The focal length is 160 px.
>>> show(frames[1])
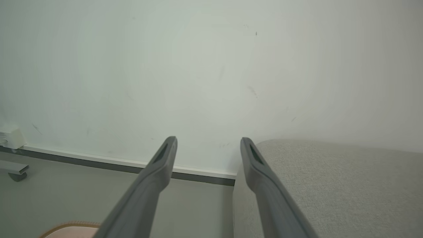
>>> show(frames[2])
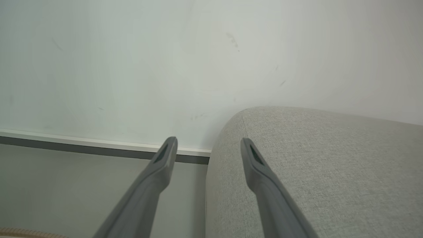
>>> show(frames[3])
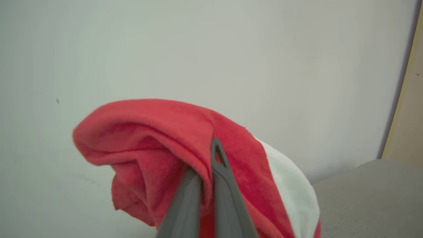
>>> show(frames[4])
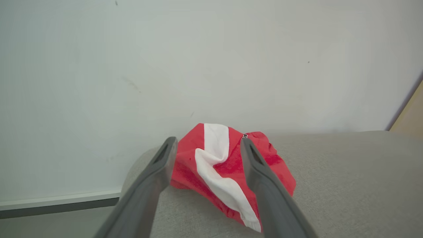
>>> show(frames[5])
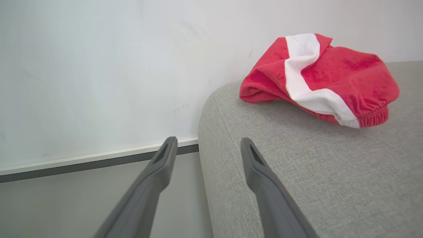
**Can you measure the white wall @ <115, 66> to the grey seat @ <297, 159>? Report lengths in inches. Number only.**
18.5

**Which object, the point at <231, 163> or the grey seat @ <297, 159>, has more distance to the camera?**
point at <231, 163>

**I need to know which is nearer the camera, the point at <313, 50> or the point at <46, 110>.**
point at <313, 50>

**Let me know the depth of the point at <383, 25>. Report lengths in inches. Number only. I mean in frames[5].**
18.6

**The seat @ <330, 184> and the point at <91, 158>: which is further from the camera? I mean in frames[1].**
point at <91, 158>

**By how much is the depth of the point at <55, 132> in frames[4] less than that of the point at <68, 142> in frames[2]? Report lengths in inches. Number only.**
5.6

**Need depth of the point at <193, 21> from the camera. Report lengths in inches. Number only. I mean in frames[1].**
17.9

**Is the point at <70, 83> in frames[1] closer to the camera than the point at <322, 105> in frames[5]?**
no

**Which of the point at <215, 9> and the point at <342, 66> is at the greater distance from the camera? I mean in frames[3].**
point at <342, 66>

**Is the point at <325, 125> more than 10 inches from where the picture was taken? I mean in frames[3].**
yes

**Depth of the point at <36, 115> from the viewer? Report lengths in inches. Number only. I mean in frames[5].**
17.9

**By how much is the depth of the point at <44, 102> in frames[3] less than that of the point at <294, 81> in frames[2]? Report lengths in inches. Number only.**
7.1

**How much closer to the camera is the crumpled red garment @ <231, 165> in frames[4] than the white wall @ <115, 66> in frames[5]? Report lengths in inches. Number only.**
9.0

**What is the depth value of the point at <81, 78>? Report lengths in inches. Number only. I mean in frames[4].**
14.0

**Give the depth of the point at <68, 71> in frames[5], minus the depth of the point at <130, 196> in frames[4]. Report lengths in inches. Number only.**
13.4

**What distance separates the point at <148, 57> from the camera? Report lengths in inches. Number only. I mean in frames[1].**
20.1

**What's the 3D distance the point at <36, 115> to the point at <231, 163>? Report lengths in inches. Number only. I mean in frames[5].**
23.7

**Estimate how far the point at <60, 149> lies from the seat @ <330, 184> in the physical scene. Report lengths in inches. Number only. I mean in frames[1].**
40.4

